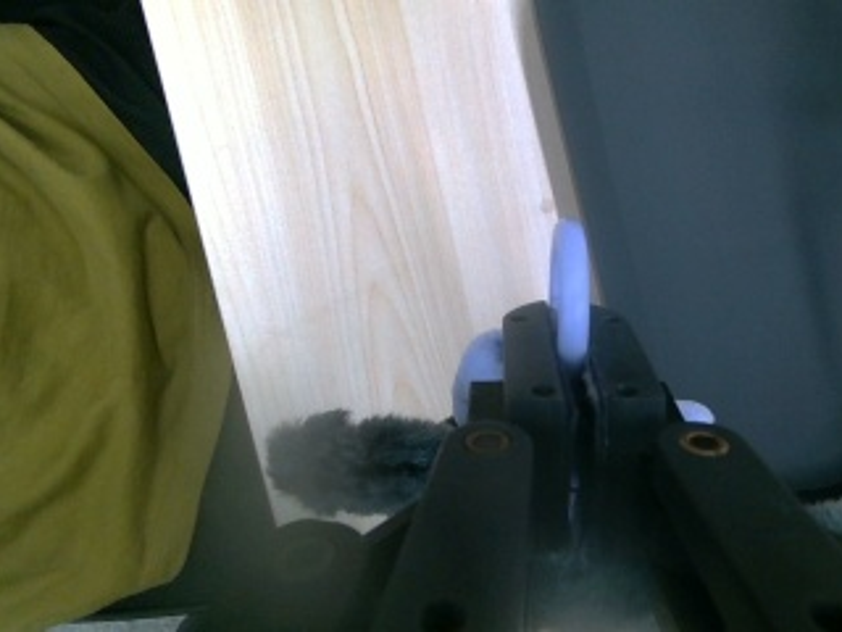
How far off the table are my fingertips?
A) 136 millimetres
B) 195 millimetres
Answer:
A)
